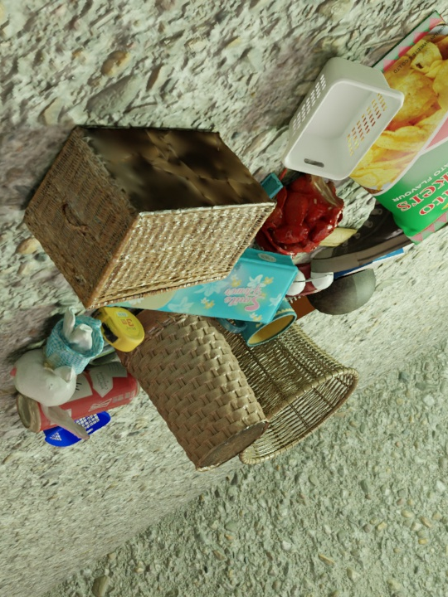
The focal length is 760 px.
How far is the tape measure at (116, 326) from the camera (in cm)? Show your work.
Edges: (100, 307), (135, 348)
Real size ≈ 7.0 cm
Apparent size = sqrt((135 - 100)^2 + (348 - 307)^2) = 54 px
Depth = focal length * real size / apparent size = 760 * 7.0 / 54 = 98.5 cm
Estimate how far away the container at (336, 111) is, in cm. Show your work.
Edges: (372, 67), (306, 173)
Real size ≈ 12.9 cm
Apparent size = sqrt((372 - 306)^2 + (173 - 67)^2) = 125 px
Depth = focal length * real size / apparent size = 760 * 12.9 / 125 = 78.4 cm
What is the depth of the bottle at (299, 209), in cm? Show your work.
Edges: (320, 177), (286, 255)
Real size ≈ 10.6 cm
Apparent size = sqrt((320 - 286)^2 + (255 - 177)^2) = 85 px
Depth = focal length * real size / apparent size = 760 * 10.6 / 85 = 94.8 cm
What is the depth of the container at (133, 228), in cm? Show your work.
Edges: (25, 212), (271, 212)
Real size ≈ 22.8 cm
Apparent size = 271 - 25 = 246 px
Depth = focal length * real size / apparent size = 760 * 22.8 / 246 = 70.4 cm
